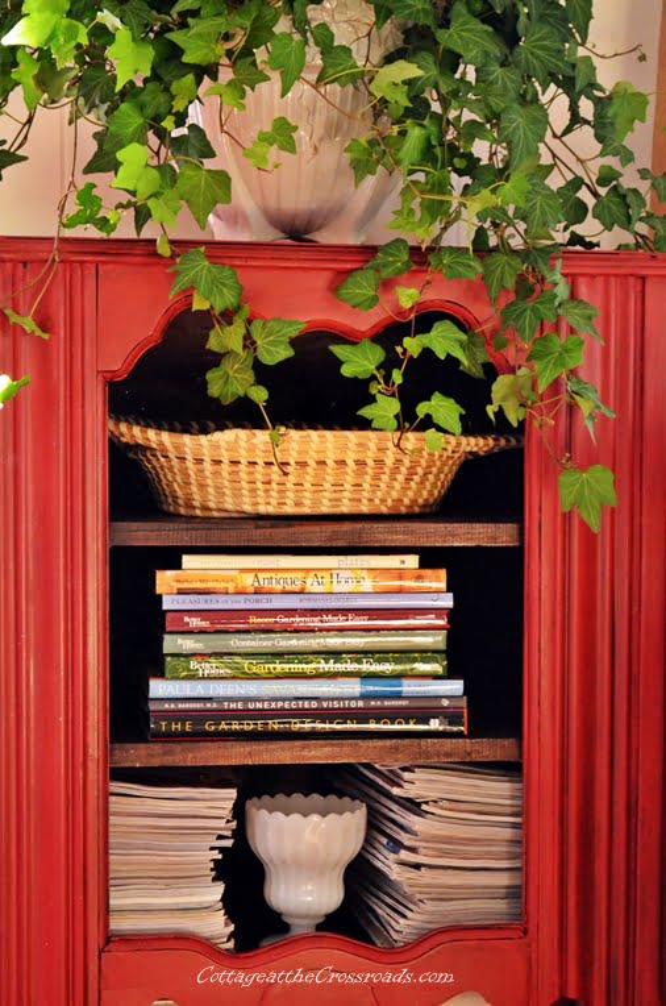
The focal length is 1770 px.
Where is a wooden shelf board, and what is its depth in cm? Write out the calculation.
Pixel: (311, 531)
Edge pixels: (109, 531), (520, 535)
Size in pixels = sqrt((520 - 109)^2 + (535 - 531)^2) = 411 px
Real size: about 38.1 cm
Depth = focal length * real size / size in pixels = 1770 * 38.1 / 411 = 164.1 cm
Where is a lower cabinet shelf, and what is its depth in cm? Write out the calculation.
Pixel: (312, 752)
Edge pixels: (111, 752), (517, 748)
Size in pixels = sqrt((517 - 111)^2 + (752 - 748)^2) = 406 px
Real size: about 37.2 cm
Depth = focal length * real size / size in pixels = 1770 * 37.2 / 406 = 162.2 cm
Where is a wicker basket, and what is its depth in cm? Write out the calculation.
Pixel: (303, 469)
Edge pixels: (113, 437), (516, 445)
Size in pixels = sqrt((516 - 113)^2 + (445 - 437)^2) = 403 px
Real size: about 37.6 cm
Depth = focal length * real size / size in pixels = 1770 * 37.6 / 403 = 165.1 cm
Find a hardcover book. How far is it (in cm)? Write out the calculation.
Pixel: (309, 703)
Edge pixels: (149, 706), (465, 703)
Size in pixels = sqrt((465 - 149)^2 + (706 - 703)^2) = 316 px
Real size: about 29.3 cm
Depth = focal length * real size / size in pixels = 1770 * 29.3 / 316 = 164.1 cm
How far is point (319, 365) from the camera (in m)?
1.749
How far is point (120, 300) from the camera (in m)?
1.565
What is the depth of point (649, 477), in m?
1.620
